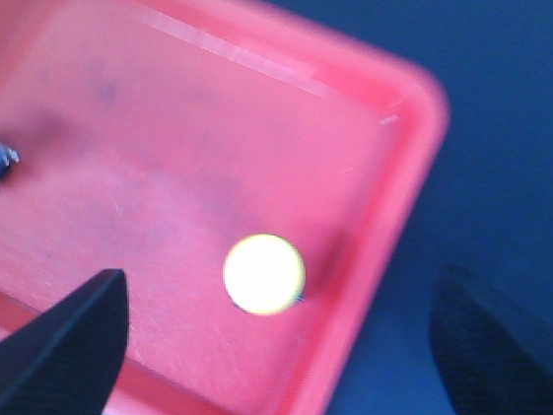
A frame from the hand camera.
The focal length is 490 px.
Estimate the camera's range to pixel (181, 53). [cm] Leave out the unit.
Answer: 35.3
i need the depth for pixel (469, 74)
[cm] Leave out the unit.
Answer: 33.9
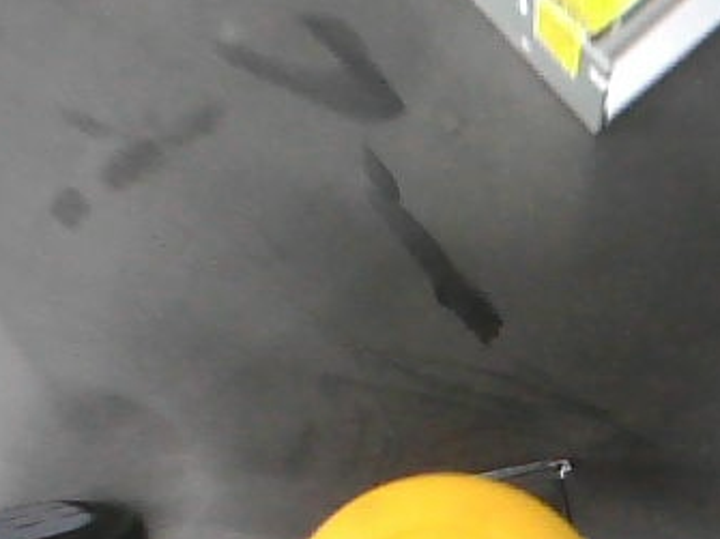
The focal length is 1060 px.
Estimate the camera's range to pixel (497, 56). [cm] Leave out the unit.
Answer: 19.9
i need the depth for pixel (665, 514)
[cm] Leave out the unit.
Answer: 18.3
